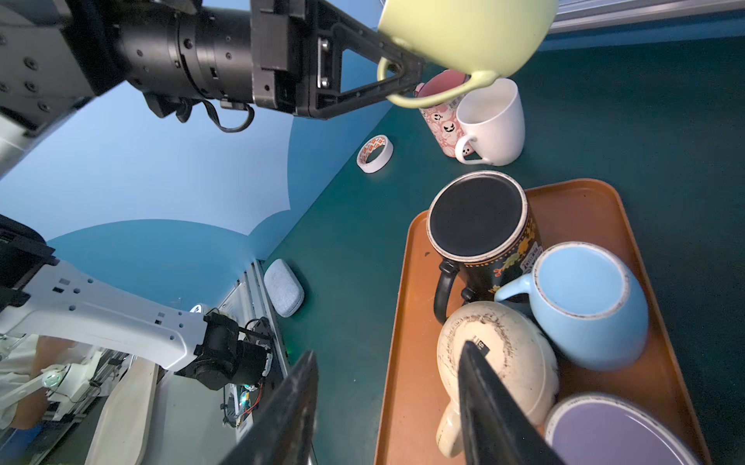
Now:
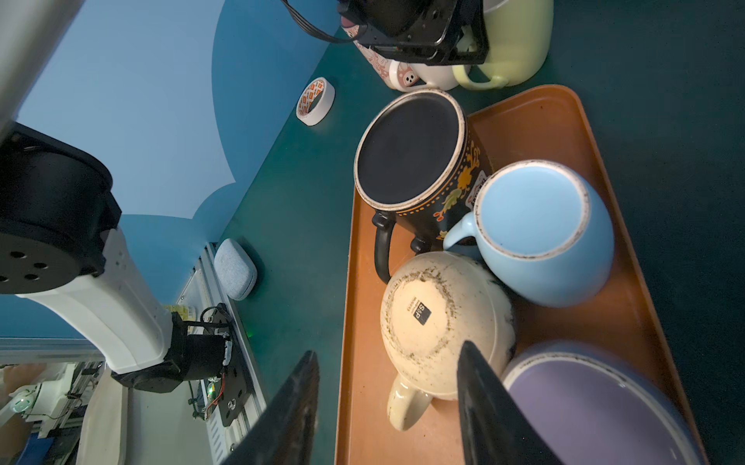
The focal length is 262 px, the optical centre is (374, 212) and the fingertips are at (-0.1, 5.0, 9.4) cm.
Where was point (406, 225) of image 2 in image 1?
[462, 275]
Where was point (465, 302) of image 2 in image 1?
[520, 346]
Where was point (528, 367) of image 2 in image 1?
[573, 406]
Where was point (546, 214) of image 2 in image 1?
[593, 285]
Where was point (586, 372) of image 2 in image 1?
[623, 417]
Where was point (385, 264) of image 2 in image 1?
[444, 305]
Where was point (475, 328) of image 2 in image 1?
[528, 368]
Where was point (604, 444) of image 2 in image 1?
out of view
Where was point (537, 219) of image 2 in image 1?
[586, 288]
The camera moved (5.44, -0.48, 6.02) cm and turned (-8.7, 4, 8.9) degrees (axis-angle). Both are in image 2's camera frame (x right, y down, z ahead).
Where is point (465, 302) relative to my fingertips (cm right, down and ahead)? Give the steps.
Same point in image 1: (520, 346)
Lens distortion: small
Corrected for the turn = (520, 346) rotated by (8.7, -4, -8.9) degrees = (504, 275)
Shift in x = 504 - 465 = 39 px
Pixels from centre = 504 - 374 = 130 px
Depth = (focal length * move right - pixels from centre * move ahead) / shift = (262 * 5.44 - 130 * 6.02) / 39 = (1425.28 - 782.6) / 39 = 642.68 / 39 = 16.5 cm
Right of the camera ≈ 5.8 cm
Down from the camera ≈ 5.4 cm
Offset = (right, down, depth) - fingertips = (5.8, 5.4, 16.5) - (-0.1, 5.0, 9.4) = (5.9, 0.4, 7.1) cm
Would closing now pinch that exact spot? no
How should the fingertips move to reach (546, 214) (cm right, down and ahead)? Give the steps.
Same point in image 1: (593, 285)
Lens distortion: small
Corrected for the turn = (593, 285) rotated by (8.7, -4, -8.9) degrees = (565, 210)
Shift in x = 565 - 546 = 19 px
Pixels from centre = 565 - 374 = 191 px
Depth = (focal length * move right - pixels from centre * move ahead) / shift = (262 * 5.44 - 191 * 6.02) / 19 = (1425.28 - 1149.82) / 19 = 275.46 / 19 = 14.5 cm
Right of the camera = (x - centre x) * depth / focal length = (546 - 374) * 14.5 / 262 = 9.5 cm
Down from the camera = (y - centre y) * depth / focal length = (214 - 212) * 14.5 / 262 = 0.1 cm
Offset = (right, down, depth) - fingertips = (9.5, 0.1, 14.5) - (-0.1, 5.0, 9.4) = (9.6, -4.9, 5.1) cm
Would closing now pinch that exact spot? no
